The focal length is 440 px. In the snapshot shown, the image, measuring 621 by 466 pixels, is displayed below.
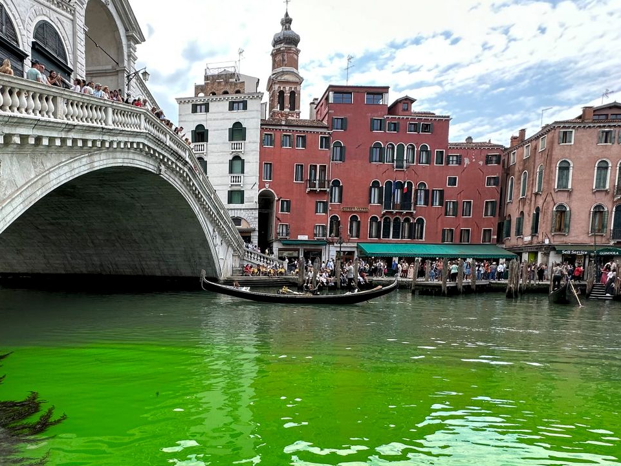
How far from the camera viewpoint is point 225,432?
4.50m

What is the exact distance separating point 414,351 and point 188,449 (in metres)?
4.84

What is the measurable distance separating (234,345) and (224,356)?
2.79 ft

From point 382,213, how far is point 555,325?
54.2 ft

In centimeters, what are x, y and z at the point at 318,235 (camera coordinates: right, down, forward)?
(55, 17, 2688)

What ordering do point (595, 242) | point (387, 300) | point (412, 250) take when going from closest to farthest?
point (387, 300) < point (595, 242) < point (412, 250)

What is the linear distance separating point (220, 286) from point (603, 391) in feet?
37.4

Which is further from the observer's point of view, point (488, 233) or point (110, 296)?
point (488, 233)

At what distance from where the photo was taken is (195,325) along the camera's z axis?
10572mm

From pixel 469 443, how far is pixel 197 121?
86.0 ft

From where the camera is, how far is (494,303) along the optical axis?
16.0 metres

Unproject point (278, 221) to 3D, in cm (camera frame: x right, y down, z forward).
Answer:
(-189, -70, 2684)

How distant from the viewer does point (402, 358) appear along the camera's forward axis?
7333mm

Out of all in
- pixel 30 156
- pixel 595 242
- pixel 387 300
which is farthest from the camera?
pixel 595 242

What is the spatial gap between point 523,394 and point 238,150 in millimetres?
23289

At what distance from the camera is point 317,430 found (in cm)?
449

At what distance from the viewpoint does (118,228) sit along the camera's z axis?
1720 cm

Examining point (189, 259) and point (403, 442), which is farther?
point (189, 259)

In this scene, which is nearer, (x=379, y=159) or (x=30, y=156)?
(x=30, y=156)

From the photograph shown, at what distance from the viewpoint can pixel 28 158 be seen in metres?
7.25

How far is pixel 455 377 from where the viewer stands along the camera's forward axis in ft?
20.4

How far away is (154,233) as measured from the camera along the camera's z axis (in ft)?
56.8

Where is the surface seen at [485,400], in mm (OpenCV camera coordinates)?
(2199, 2107, 5282)
